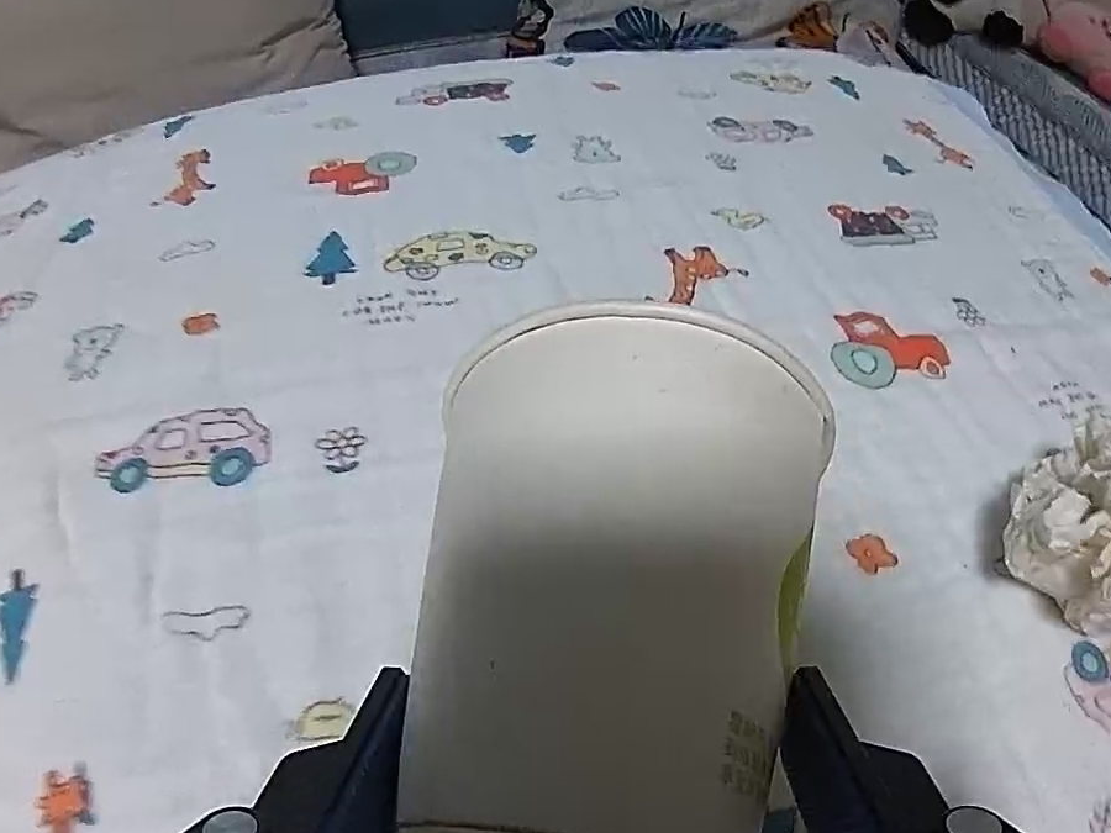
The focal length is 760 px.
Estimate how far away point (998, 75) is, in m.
0.919
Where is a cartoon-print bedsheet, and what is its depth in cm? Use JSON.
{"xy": [105, 522], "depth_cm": 17.5}
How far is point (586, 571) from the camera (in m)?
0.099
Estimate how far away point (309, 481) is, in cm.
18.8
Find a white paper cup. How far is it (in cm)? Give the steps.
Pixel: (633, 455)
Edge pixels: (427, 567), (793, 620)
Span in pixels = sqrt((793 - 427)^2 + (620 - 567)^2) = 370 px
Actual span ≈ 5.5 cm
Depth = focal length * actual span / span in pixels = 760 * 5.5 / 370 = 11.3 cm
